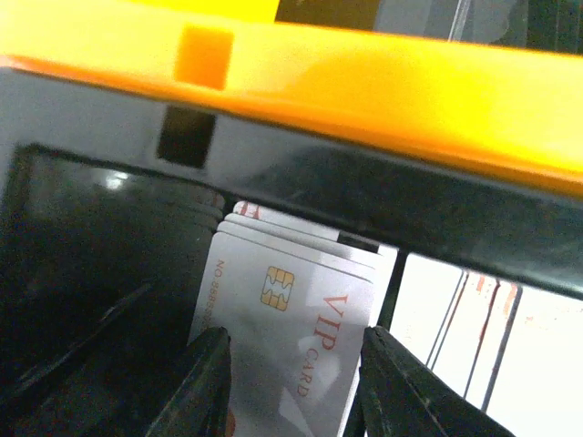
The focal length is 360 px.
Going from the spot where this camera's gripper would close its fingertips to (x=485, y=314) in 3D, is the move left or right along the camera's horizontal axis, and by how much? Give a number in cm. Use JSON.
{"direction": "right", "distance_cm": 5.7}

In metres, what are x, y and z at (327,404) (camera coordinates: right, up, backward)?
(0.011, -0.051, -0.098)

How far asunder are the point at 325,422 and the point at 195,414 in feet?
0.148

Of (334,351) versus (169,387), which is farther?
(334,351)

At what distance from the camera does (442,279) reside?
0.351 ft

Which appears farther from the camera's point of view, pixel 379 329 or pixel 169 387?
pixel 379 329

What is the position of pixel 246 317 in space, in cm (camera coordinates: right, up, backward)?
(-1.2, -2.9, -10.5)

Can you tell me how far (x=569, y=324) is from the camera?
0.099 meters

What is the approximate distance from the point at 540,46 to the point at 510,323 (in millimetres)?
80

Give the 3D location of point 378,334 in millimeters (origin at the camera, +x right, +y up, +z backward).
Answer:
(22, -28, -86)

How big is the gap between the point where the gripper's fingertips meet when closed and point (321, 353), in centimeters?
0.8

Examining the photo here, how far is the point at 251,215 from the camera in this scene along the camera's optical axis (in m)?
0.106

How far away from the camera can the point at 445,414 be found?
5.4cm

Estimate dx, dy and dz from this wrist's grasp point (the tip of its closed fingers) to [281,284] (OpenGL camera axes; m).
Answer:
(-0.003, 0.017, -0.005)

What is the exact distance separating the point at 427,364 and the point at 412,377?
5.0 centimetres

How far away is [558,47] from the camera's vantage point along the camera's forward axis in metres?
0.099

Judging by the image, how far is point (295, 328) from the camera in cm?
9.9

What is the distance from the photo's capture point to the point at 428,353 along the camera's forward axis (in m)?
0.108

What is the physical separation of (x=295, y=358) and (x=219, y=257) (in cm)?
3.6

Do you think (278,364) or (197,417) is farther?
(278,364)

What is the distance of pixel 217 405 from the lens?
0.087 m

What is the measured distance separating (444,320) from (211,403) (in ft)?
0.231

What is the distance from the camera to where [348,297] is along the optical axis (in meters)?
0.095

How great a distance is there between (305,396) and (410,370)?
42mm
